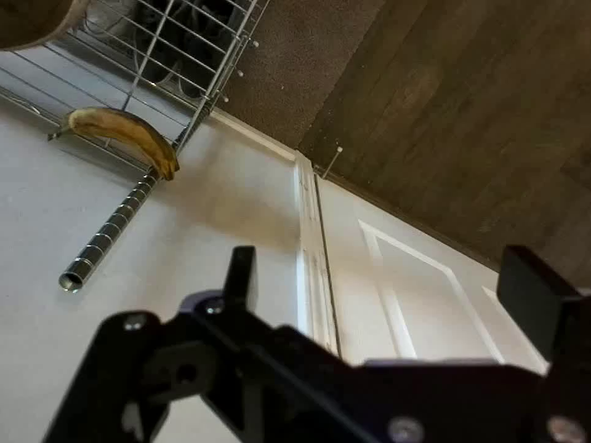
I'd like the distance from the camera to the browned banana at (x=122, y=130).
[a] 0.4 m [b] 0.6 m
[b]

I need to know: is the upright post at (x=107, y=236) nearer the camera than the surface at (x=438, y=90) is?
[a] Yes [b] No
[a]

What's the range from the camera to the surface at (x=517, y=184)?
[a] 6.5 m [b] 13.8 m [c] 1.5 m [d] 3.1 m
[c]

Estimate the camera's range to the surface at (x=140, y=291).
[a] 0.2 m [b] 0.5 m
[b]

Tell me if the surface at (x=379, y=71) is nearer to the camera than 3 m.
[a] No [b] Yes
[b]

What's the camera's distance to the surface at (x=438, y=329)?
[a] 1.6 m [b] 0.9 m
[b]

Based on this photo, what's the distance between the surface at (x=438, y=90) and the surface at (x=438, y=329)?
[a] 5.0 m [b] 1.4 m [c] 0.7 m [d] 2.6 m
[c]

